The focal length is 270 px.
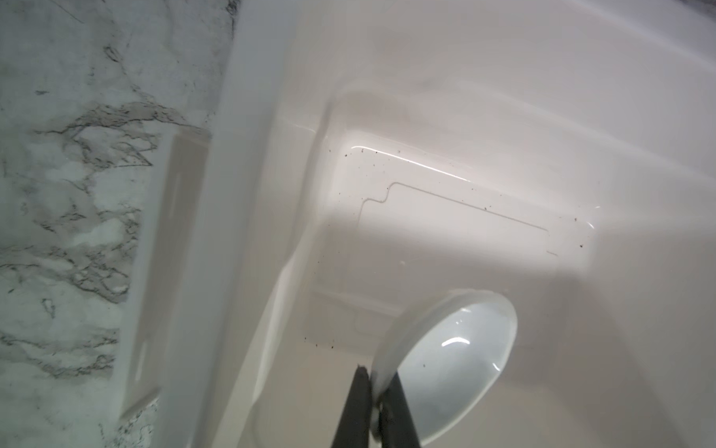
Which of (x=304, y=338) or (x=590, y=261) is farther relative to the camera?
(x=590, y=261)

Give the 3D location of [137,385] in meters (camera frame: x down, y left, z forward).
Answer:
(0.133, 0.194, 0.240)

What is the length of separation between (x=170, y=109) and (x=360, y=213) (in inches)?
6.81

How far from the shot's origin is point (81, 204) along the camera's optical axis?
224 mm

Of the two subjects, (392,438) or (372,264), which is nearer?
(392,438)

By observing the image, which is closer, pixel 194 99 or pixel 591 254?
pixel 194 99

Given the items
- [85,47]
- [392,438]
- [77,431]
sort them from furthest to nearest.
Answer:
1. [77,431]
2. [85,47]
3. [392,438]

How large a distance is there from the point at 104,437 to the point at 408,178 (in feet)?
1.14

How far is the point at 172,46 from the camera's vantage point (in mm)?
220

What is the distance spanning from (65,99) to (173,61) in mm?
83

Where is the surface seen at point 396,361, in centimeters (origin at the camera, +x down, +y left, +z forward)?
(4.1, -1.3, 8.2)

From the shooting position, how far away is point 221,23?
8.70 inches

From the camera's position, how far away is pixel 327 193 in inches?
9.40

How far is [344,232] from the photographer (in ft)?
0.80

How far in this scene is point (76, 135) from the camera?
0.720 ft

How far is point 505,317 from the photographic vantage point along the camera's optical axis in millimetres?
100

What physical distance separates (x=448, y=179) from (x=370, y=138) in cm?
8.1

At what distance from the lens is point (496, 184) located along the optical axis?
9.90 inches

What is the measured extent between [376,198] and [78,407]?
308 millimetres

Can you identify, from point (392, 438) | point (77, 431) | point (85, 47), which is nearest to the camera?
point (392, 438)

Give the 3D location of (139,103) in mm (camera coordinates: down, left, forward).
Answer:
(-88, 172, 221)

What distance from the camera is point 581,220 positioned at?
263 millimetres

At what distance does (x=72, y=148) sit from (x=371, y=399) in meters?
0.29
